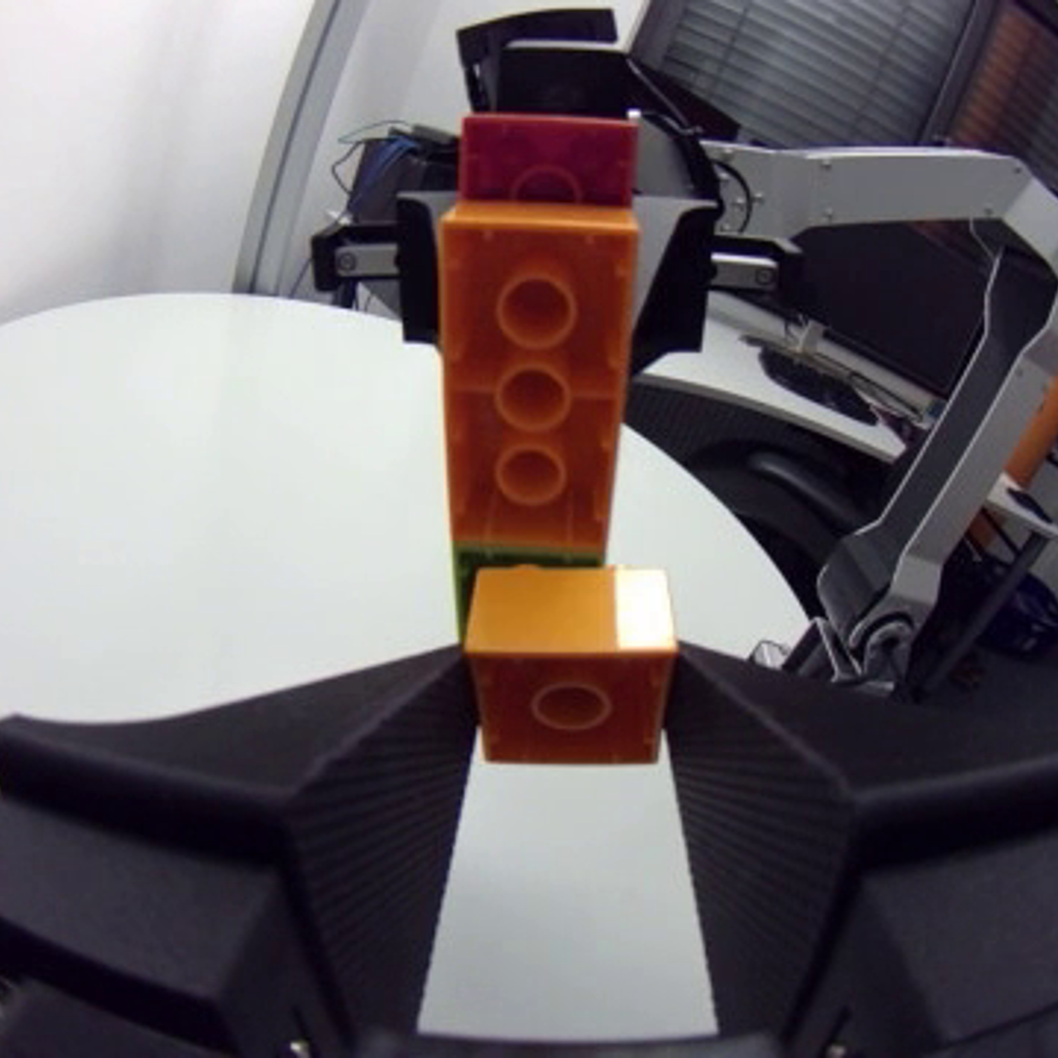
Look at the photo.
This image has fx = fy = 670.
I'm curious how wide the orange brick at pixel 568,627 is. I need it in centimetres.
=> 2.8cm
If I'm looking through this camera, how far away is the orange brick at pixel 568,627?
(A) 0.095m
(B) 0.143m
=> A
